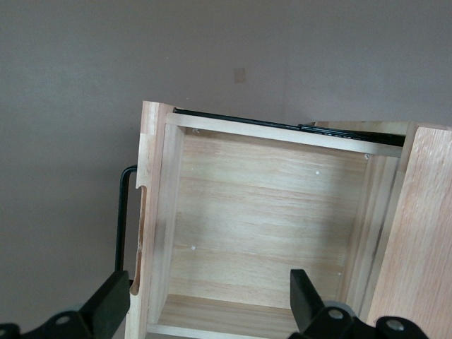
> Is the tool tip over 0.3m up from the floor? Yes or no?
yes
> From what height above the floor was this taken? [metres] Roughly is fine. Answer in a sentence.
The lens's height over the floor is 0.59m.
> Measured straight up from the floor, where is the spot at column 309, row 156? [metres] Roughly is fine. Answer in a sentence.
Measured up from the floor, the spot at column 309, row 156 is at 0.21m.
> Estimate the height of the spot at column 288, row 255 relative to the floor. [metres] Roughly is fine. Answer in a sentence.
Relative to the floor, the height of the spot at column 288, row 255 is 0.21m.
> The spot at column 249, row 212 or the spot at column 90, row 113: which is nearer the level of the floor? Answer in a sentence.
Of the spot at column 249, row 212 and the spot at column 90, row 113, the spot at column 90, row 113 is lower.
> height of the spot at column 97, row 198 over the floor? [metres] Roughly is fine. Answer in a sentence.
The spot at column 97, row 198 is 0.00m above the floor.
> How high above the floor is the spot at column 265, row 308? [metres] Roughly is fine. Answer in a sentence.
Relative to the floor, the height of the spot at column 265, row 308 is 0.21m.
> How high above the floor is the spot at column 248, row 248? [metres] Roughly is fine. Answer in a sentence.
The spot at column 248, row 248 is 0.21m above the floor.
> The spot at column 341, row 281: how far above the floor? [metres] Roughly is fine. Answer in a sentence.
The spot at column 341, row 281 is 0.22m above the floor.
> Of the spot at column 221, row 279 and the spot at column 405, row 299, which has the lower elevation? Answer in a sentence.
The one that's lower is the spot at column 221, row 279.
